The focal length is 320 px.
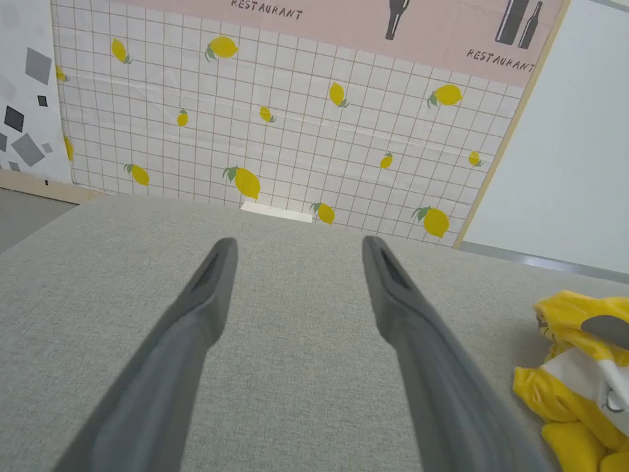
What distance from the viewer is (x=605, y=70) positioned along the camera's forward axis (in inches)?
37.37

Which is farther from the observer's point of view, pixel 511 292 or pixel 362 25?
pixel 362 25

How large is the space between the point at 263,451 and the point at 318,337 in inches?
3.91

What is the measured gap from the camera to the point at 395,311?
8.4cm

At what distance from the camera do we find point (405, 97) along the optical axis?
833 millimetres

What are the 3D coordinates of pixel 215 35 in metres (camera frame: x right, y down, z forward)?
(-0.247, -0.506, 0.760)

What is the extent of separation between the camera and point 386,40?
0.770 m

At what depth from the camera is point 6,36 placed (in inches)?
29.32

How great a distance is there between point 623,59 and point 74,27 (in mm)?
1542

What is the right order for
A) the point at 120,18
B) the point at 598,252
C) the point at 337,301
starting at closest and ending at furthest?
the point at 337,301 → the point at 120,18 → the point at 598,252

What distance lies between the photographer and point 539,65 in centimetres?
79.3

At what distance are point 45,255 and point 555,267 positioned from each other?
1.519 m

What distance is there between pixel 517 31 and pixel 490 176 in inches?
14.13

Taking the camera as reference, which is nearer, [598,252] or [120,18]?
[120,18]

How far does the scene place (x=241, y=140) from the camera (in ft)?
2.921

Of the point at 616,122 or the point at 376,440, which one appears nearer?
the point at 376,440

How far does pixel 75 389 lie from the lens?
19.6 centimetres

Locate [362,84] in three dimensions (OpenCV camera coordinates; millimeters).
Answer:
(121, -390, 819)

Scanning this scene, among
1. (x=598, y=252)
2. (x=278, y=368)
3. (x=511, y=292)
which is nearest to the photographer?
(x=278, y=368)

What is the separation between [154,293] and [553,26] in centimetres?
100.9

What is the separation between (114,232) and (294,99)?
0.626 meters

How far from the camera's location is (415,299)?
0.275 ft

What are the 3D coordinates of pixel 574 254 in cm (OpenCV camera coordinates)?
(96.8, 6.6, 125.0)
